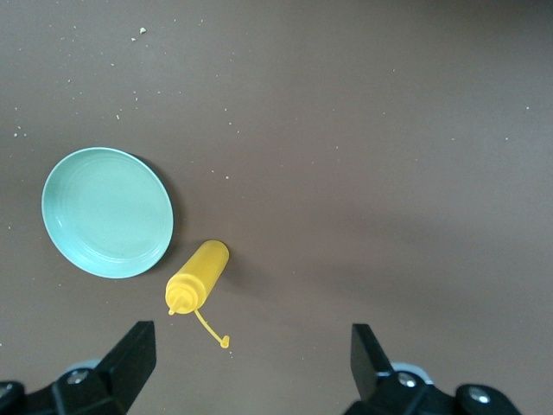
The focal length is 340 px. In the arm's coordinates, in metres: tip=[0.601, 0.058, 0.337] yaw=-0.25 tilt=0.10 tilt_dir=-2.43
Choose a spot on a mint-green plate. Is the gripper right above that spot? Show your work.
Mint-green plate: pixel (106, 205)
Where the gripper would land: (282, 203)
Gap right in the picture: about -0.267 m
Gap up in the picture: about -0.001 m
Picture right, in the arm's axes = (cos(yaw), sin(yaw)) = (cos(-0.25), sin(-0.25)) = (0.969, -0.247)
Picture up, in the arm's axes = (-sin(yaw), cos(yaw)) = (0.247, 0.969)
Move = gap right * picture right + gap up * picture up = -0.267 * (0.969, -0.247) + (-0.001) * (0.247, 0.969) = (-0.259, 0.065) m
Goal = tip + move = (0.601, 0.058) + (-0.259, 0.065) = (0.342, 0.123) m
Length of the move = sqrt((-0.259)^2 + 0.065^2) = 0.267 m
Lined up (within 0.02 m)? 0.267 >= 0.02, so no
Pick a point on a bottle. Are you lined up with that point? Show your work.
Bottle: pixel (188, 287)
Where the gripper would land: (282, 203)
Gap right in the picture: about -0.101 m
Gap up in the picture: about -0.069 m
Picture right, in the arm's axes = (cos(yaw), sin(yaw)) = (cos(-0.25), sin(-0.25)) = (0.969, -0.247)
Picture up, in the arm's axes = (-sin(yaw), cos(yaw)) = (0.247, 0.969)
Move = gap right * picture right + gap up * picture up = -0.101 * (0.969, -0.247) + (-0.069) * (0.247, 0.969) = (-0.115, -0.042) m
Goal = tip + move = (0.601, 0.058) + (-0.115, -0.042) = (0.486, 0.016) m
Length of the move = sqrt((-0.115)^2 + (-0.042)^2) = 0.122 m
Lined up (within 0.02 m)? 0.122 >= 0.02, so no
